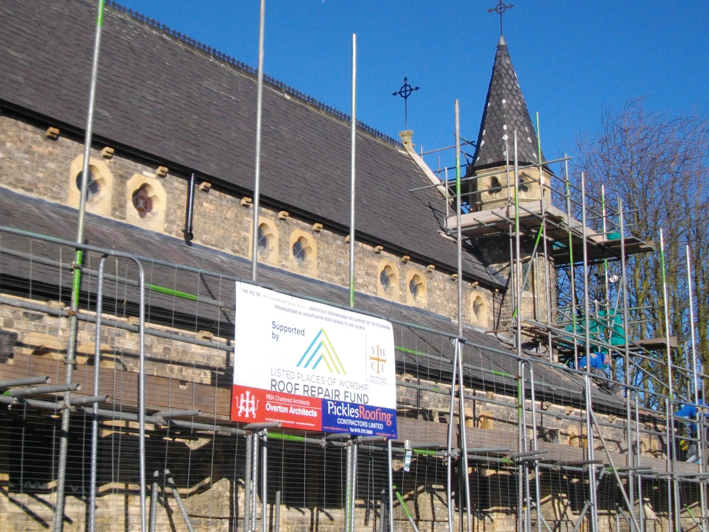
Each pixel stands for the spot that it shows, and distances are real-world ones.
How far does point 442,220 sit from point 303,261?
7.59 m

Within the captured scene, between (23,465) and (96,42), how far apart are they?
493 cm

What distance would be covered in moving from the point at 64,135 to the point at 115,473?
20.6 feet

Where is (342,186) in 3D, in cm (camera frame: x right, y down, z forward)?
(-27, -176, 2164)

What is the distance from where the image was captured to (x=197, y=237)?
16764mm

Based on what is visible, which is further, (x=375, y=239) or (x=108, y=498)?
(x=375, y=239)

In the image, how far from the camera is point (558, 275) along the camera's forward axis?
1186 inches

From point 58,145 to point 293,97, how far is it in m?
9.60

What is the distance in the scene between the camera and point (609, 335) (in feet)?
80.1

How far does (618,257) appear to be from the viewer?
28261 mm

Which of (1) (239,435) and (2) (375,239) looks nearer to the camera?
(1) (239,435)

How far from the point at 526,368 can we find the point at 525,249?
6.91 metres

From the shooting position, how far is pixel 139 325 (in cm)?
927

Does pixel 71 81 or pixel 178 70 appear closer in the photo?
pixel 71 81

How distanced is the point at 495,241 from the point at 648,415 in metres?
6.23

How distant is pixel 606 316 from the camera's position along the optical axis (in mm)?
24800

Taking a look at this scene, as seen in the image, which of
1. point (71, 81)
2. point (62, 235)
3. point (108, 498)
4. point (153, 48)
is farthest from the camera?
point (153, 48)

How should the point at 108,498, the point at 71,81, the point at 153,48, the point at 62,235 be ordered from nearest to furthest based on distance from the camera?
the point at 108,498 < the point at 62,235 < the point at 71,81 < the point at 153,48

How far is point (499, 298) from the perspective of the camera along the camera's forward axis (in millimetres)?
25538

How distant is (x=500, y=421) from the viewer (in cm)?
1719

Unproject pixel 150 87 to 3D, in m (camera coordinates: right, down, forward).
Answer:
(-3.90, -3.42, 18.45)

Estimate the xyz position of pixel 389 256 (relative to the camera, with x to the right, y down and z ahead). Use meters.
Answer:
(0.76, -0.21, 21.35)

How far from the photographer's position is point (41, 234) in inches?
419
